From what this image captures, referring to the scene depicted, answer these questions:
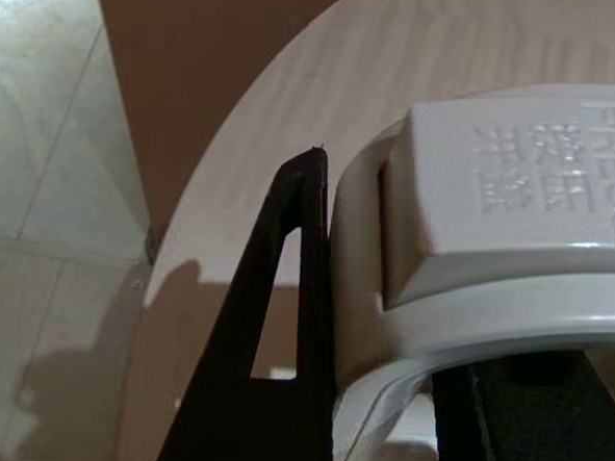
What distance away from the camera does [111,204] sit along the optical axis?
1.156 metres

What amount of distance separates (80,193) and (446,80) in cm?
95.2

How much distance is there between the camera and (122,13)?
0.573m

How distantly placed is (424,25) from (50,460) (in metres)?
0.885

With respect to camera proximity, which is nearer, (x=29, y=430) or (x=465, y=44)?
(x=465, y=44)

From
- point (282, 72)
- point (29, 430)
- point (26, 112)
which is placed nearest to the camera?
point (282, 72)

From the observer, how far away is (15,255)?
110.1 centimetres

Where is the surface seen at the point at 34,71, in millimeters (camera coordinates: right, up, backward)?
(-510, 299, -1258)

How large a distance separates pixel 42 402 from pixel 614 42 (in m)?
0.933

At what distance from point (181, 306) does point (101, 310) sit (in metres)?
0.867

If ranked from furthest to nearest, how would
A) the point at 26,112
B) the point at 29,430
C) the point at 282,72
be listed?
1. the point at 26,112
2. the point at 29,430
3. the point at 282,72

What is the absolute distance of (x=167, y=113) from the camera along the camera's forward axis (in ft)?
2.326

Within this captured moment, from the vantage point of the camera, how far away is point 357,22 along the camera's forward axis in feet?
1.093

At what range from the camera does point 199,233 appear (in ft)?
0.891

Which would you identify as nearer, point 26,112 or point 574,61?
point 574,61

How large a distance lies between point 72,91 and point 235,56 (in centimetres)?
75.3

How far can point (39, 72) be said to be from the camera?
1259mm

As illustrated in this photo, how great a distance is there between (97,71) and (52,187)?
0.257m

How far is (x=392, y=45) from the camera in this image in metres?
0.329

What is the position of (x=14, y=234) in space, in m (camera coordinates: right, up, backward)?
(-0.484, -0.006, -1.119)

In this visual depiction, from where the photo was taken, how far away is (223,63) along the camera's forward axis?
2.013ft

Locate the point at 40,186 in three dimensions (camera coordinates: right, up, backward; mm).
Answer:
(-458, 76, -1160)
